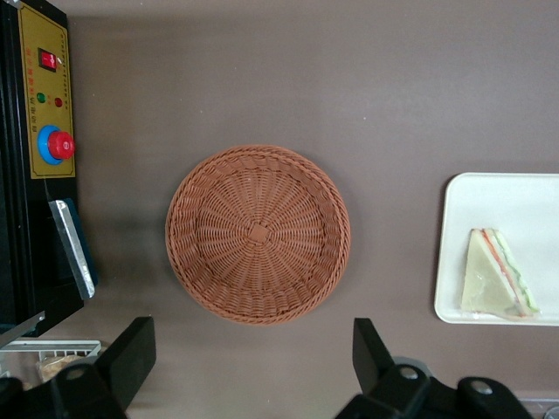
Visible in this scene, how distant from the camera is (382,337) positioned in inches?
24.28

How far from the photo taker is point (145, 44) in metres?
0.541

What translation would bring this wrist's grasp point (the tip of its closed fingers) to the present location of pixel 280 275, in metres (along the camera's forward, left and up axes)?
(0.423, -0.010, -0.054)

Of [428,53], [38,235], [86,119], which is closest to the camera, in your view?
[38,235]

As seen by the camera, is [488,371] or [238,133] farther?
[488,371]

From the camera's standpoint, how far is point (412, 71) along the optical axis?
532 millimetres

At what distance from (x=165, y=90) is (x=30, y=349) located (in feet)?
1.767

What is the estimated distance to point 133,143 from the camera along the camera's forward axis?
1.867 feet

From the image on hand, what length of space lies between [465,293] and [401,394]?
582mm

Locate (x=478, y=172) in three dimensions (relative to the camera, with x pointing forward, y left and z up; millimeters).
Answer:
(556, -324, 69)

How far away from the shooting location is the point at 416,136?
0.550 m

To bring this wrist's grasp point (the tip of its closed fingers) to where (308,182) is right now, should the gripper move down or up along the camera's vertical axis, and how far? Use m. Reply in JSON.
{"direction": "up", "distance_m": 0.103}

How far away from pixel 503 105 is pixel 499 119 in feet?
0.072

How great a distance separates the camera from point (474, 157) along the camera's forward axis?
552 millimetres

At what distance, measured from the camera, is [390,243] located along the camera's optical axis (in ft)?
1.917

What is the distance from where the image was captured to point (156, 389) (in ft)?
2.145

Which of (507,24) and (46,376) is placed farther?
(46,376)

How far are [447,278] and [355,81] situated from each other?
0.369 metres

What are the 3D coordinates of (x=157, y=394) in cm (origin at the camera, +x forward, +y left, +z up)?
(65.5, 24.2, -35.1)

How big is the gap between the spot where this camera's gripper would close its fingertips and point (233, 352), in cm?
51.9

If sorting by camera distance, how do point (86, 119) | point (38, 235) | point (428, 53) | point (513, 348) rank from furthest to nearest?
1. point (513, 348)
2. point (86, 119)
3. point (428, 53)
4. point (38, 235)

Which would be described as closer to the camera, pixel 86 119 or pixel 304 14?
pixel 304 14

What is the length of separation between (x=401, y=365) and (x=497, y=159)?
0.559 m

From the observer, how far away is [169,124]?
0.561 meters

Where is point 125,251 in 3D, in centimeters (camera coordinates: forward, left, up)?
(60.4, 28.0, -6.8)

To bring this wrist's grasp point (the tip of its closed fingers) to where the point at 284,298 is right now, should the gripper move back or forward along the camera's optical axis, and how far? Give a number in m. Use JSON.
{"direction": "forward", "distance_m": 0.413}

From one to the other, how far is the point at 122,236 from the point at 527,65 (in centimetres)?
72.2
